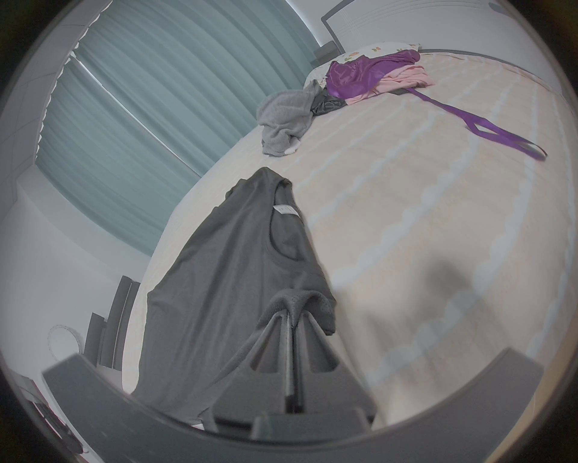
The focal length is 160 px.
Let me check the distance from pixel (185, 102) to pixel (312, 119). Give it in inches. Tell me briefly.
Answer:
Approximately 54.4 inches.
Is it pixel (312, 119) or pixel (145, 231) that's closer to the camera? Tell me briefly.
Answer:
Pixel (312, 119) is the nearer one.
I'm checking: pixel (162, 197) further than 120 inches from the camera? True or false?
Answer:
false
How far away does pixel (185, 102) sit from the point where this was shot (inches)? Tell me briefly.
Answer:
About 37.8 inches.
